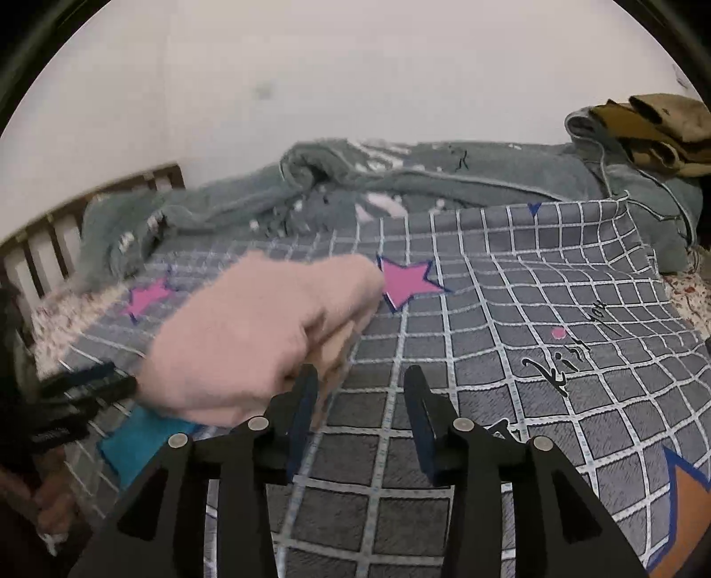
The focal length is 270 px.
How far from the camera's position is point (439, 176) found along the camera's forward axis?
1.419ft

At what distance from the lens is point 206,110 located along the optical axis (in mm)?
800

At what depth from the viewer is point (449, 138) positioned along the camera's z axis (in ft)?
2.21

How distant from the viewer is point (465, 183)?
16.39 inches

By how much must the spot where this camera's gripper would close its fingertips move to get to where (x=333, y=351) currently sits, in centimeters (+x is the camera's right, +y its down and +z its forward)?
(-2.2, 0.0, 7.8)

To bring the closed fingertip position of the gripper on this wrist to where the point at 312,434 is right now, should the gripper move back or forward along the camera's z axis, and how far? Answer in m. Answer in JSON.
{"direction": "forward", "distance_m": 0.031}

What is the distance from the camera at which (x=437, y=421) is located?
0.264 feet

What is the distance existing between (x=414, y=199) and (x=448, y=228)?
8.8cm

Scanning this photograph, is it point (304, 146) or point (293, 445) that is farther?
point (304, 146)

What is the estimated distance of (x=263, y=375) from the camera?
0.14m

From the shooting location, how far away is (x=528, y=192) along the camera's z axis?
1.211ft

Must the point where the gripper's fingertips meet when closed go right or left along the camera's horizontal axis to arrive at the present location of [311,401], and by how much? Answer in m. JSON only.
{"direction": "left", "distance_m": 0.021}

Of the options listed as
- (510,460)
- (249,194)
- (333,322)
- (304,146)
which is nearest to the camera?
(510,460)

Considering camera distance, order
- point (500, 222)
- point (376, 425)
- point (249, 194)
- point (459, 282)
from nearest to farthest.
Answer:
point (376, 425), point (459, 282), point (500, 222), point (249, 194)

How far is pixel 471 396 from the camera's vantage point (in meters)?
0.17

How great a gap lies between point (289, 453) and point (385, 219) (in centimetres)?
43.1

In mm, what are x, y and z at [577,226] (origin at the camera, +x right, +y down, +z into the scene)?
(343, -122, 321)

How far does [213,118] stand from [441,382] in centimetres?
123.3

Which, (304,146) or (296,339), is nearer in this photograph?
(296,339)

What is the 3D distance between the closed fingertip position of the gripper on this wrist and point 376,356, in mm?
104

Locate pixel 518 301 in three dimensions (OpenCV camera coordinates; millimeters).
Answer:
(172, -2, 266)

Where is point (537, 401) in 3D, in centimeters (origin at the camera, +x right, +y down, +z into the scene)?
(11.7, 6.6, 14.7)

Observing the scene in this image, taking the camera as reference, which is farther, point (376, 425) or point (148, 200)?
point (148, 200)

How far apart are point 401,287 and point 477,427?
0.894ft

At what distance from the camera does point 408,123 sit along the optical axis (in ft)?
2.27

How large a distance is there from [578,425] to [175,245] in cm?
75.6

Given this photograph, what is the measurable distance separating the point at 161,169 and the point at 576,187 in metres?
1.44
